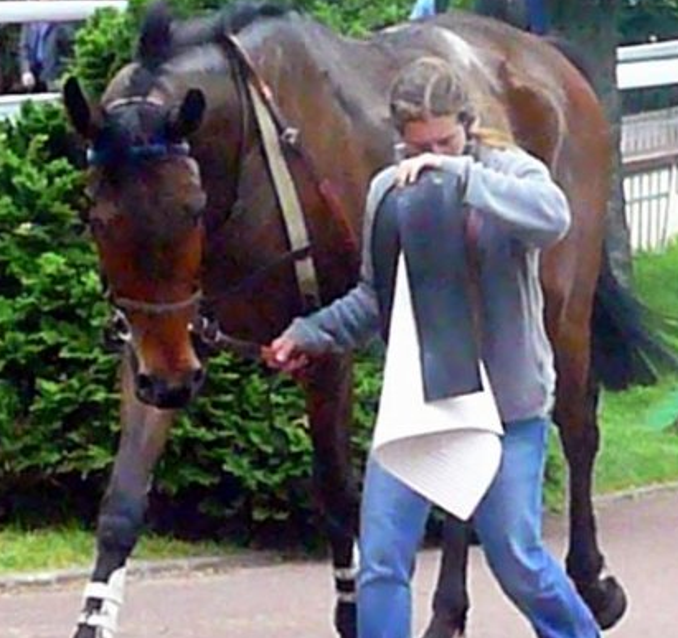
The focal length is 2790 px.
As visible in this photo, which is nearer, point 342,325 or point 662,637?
point 342,325

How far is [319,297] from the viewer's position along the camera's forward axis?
7.73 m

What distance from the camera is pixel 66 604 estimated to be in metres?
9.51

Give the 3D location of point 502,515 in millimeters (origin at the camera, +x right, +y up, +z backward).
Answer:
(420, -505, -7161)

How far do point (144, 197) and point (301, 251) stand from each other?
77 centimetres

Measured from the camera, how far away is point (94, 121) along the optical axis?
22.9ft

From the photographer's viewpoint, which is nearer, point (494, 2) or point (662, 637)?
point (662, 637)

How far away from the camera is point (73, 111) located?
6919mm

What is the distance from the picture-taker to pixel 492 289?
23.3 ft

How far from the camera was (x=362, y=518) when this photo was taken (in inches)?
288

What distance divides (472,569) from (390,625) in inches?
131

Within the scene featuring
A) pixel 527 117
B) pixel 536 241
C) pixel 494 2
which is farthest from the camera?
pixel 494 2

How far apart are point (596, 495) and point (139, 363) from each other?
5.16m

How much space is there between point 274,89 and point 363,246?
65 cm

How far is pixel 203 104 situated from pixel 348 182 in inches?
37.9

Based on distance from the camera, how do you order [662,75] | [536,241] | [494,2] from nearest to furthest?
[536,241] → [494,2] → [662,75]

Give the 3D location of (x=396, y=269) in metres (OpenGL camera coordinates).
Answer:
(0.15, 0.13, -7.08)

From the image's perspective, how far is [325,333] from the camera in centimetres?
717

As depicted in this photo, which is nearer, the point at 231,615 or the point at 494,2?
the point at 231,615

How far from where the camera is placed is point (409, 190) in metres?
6.98

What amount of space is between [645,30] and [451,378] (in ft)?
76.7

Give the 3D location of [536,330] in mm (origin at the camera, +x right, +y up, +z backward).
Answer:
(514, -30, -7234)

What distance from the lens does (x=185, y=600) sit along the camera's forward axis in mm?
9597
